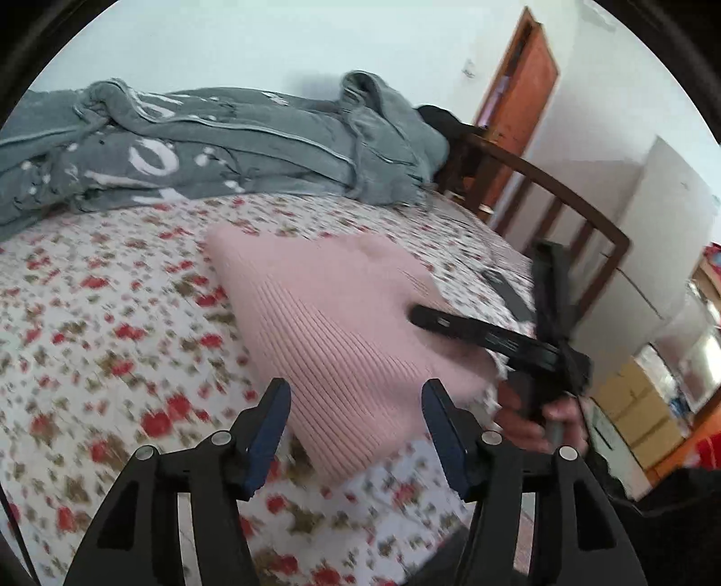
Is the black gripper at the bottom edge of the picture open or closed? The gripper is open.
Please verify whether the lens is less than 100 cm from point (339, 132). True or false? True
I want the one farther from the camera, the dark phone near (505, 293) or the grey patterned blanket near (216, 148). The dark phone
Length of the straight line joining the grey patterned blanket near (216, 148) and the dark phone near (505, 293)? About 62 cm
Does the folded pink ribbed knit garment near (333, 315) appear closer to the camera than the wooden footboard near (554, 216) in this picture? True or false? True
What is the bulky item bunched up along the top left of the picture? A grey patterned blanket
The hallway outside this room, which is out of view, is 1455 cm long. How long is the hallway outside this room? The hallway is 1455 cm long.
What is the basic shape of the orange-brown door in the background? Rectangle
